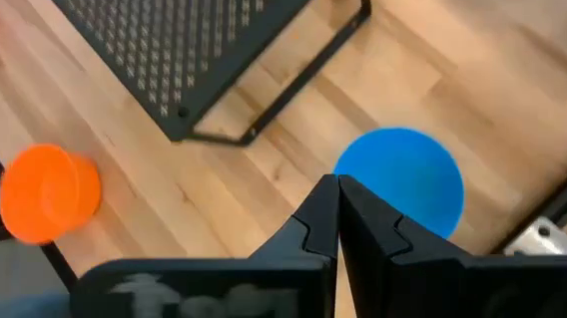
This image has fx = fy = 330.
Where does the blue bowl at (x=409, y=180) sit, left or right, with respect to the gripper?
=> Right
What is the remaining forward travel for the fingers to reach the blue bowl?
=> ~204 mm
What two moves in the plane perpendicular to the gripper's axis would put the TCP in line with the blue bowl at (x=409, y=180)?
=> 89 mm to the right, then 104 mm down
